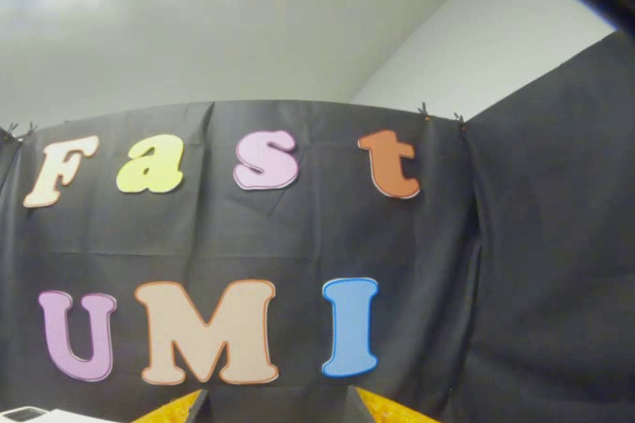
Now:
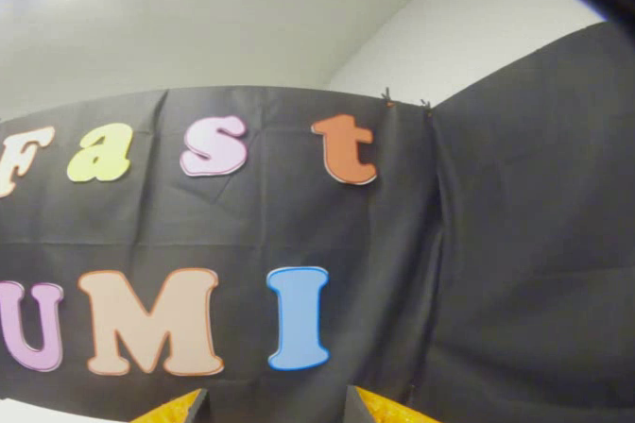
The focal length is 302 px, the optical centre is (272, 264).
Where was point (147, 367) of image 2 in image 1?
[203, 376]
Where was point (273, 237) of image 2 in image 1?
[326, 249]
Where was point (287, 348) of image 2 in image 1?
[339, 356]
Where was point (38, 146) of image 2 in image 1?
[82, 155]
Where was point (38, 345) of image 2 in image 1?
[86, 355]
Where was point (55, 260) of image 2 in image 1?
[108, 270]
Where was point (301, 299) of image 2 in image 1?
[353, 309]
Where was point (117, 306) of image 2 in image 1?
[175, 317]
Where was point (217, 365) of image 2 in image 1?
[273, 373]
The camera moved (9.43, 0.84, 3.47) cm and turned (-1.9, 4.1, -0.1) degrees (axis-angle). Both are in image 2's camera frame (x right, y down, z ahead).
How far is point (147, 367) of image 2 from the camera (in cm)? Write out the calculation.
Match in image 1: (203, 376)
Lens distortion: too large to triangulate
Depth: about 72.6 cm
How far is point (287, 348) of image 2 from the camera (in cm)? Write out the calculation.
Match in image 1: (339, 356)
Lens distortion: too large to triangulate
Depth: about 81.4 cm
